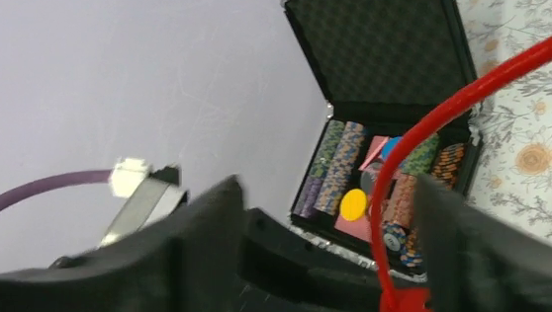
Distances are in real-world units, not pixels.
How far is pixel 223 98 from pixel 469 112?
424mm

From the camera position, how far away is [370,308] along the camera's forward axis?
0.244 meters

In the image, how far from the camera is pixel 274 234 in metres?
0.251

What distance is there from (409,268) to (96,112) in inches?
19.48

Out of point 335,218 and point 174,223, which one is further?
point 335,218

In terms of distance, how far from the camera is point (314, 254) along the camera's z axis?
25.0 centimetres

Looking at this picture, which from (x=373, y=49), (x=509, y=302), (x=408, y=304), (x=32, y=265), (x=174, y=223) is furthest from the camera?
(x=32, y=265)

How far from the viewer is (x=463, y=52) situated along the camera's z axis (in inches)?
18.83

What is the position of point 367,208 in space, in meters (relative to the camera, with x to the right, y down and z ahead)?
(0.136, 0.078, 0.624)

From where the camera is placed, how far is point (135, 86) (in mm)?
690

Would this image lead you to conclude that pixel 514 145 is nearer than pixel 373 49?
Yes

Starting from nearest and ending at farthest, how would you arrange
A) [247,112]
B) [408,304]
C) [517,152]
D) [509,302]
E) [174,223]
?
[509,302] < [174,223] < [408,304] < [517,152] < [247,112]

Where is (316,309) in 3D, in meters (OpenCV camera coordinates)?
(0.022, 0.080, 0.227)

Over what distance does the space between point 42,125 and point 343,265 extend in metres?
0.538

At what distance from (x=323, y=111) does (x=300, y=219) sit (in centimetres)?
27.8

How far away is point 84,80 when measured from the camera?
0.652m

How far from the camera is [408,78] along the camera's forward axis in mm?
577

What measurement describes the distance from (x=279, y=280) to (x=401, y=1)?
38.8 cm

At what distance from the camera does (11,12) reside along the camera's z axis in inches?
23.49

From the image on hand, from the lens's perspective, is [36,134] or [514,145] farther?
[36,134]

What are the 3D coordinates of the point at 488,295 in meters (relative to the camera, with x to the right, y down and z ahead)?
(0.040, 0.027, 0.078)

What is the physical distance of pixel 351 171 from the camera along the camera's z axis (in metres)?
0.671

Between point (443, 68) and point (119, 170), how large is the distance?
16.57 inches
